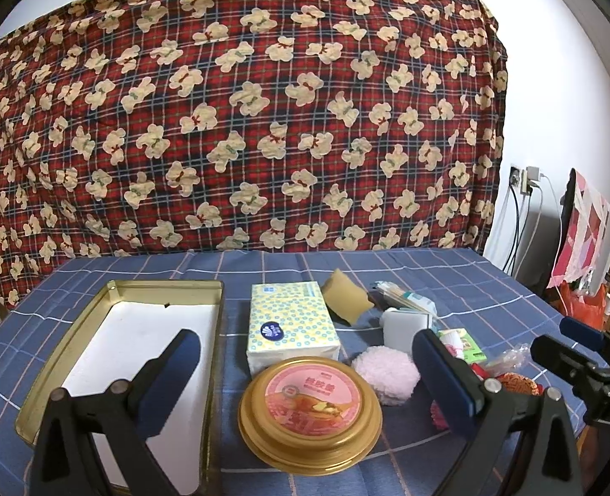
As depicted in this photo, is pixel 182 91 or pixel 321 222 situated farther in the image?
pixel 321 222

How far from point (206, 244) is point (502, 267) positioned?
99.8 cm

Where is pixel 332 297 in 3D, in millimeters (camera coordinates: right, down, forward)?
(36, 65, 327)

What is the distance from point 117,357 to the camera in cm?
22.4

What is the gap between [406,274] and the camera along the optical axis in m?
0.51

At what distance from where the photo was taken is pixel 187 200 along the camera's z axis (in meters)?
0.48

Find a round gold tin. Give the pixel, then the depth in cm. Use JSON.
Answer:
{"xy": [310, 407], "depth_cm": 16.4}

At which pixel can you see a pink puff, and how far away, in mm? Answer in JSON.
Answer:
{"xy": [386, 375], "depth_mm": 217}

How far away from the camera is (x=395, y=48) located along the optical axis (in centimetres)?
42.9

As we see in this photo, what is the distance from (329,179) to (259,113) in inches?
8.01

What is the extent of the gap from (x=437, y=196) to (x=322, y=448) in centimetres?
64.5

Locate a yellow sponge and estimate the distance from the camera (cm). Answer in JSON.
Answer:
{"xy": [346, 300], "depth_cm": 32.9}

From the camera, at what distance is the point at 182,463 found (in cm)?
13.3

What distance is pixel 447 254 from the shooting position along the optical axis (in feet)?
2.06

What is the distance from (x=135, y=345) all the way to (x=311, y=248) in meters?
0.43

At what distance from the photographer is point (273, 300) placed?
297mm

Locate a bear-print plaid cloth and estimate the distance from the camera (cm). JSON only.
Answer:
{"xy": [246, 131], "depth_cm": 44.9}

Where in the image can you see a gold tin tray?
[82, 327]

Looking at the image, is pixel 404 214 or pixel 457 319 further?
pixel 404 214

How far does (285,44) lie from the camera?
40.0 centimetres

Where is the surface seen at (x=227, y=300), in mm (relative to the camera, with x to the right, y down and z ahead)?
(-123, 83, 386)

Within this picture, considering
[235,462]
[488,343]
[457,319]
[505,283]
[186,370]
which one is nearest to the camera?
[186,370]

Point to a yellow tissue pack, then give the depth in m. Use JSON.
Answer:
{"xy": [291, 327], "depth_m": 0.254}
